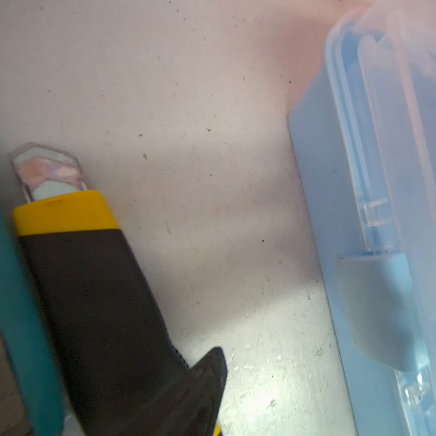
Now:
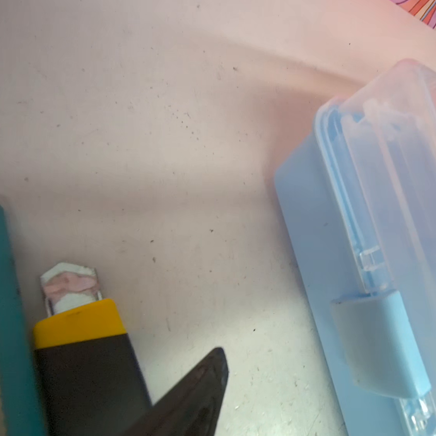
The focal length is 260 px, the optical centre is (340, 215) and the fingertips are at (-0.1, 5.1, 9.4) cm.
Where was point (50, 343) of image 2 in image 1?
[33, 230]
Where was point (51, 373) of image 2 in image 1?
[39, 261]
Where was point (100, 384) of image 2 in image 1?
[95, 277]
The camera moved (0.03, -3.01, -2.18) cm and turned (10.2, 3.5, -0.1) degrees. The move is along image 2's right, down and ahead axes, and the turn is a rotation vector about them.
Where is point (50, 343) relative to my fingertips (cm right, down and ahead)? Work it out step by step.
Same point in image 1: (33, 230)
Lens distortion: small
Corrected for the turn = (33, 230) rotated by (-10.2, -3.5, 0.1) degrees = (-18, 280)
Parallax in x = -18 − 50 = -68 px
Pixels from centre = -18 − 340 = -358 px
Depth = (focal length × move right − pixels from centre × move ahead) ÷ parallax = (260 × 0.03 − (-358) × (-2.18)) ÷ (-68) = (7.8 − 780.44) ÷ (-68) = -772.64 ÷ (-68) = 11.4 cm
Right of the camera ≈ -12.8 cm
Down from the camera ≈ 5.3 cm
From the fingertips = (right, down, depth) − fingertips = (-12.8, 5.3, 11.4) − (-0.1, 5.1, 9.4) = (-12.7, 0.2, 2.0) cm
Would the fingertips close on that exact spot? no
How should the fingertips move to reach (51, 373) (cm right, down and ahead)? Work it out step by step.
Same point in image 1: (39, 261)
Lens distortion: small
Corrected for the turn = (39, 261) rotated by (-10.2, -3.5, 0.1) degrees = (-19, 316)
Parallax in x = -19 − 51 = -70 px
Pixels from centre = -19 − 340 = -359 px
Depth = (focal length × move right − pixels from centre × move ahead) ÷ parallax = (260 × 0.03 − (-359) × (-2.18)) ÷ (-70) = (7.8 − 782.62) ÷ (-70) = -774.82 ÷ (-70) = 11.1 cm
Right of the camera ≈ -12.4 cm
Down from the camera ≈ 6.4 cm
From the fingertips = (right, down, depth) − fingertips = (-12.4, 6.4, 11.1) − (-0.1, 5.1, 9.4) = (-12.3, 1.3, 1.7) cm
Would the fingertips close on that exact spot? no
